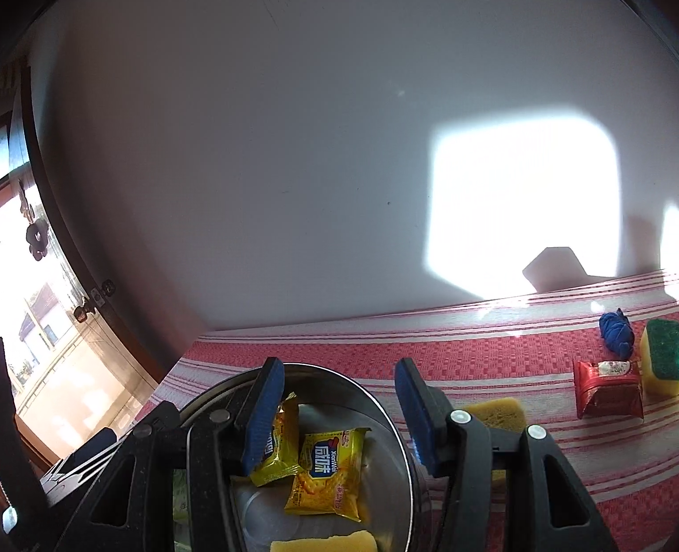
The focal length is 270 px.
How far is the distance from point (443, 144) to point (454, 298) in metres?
0.185

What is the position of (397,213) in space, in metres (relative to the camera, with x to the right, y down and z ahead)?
(0.063, -0.069, 0.291)

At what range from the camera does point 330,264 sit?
0.359 metres

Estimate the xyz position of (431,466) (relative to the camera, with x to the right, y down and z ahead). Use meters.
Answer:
(0.028, 0.056, 0.063)

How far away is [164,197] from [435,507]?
1.793 feet

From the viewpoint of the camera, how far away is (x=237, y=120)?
0.922ft

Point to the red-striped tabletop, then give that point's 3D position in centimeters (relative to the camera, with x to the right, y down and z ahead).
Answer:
[489,342], at (15.3, 6.6, 24.2)

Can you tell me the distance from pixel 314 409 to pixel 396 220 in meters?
0.216

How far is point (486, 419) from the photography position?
0.510 ft

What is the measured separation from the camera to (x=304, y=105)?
0.823 ft

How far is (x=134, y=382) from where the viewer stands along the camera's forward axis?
794mm

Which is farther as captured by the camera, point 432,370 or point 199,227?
point 199,227

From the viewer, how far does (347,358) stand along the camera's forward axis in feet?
1.027

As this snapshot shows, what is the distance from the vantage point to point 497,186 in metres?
0.233

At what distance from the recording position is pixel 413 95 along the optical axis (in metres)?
0.213

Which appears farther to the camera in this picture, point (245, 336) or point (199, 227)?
point (245, 336)

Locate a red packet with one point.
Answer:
(609, 389)

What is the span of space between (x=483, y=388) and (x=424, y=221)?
0.181 metres
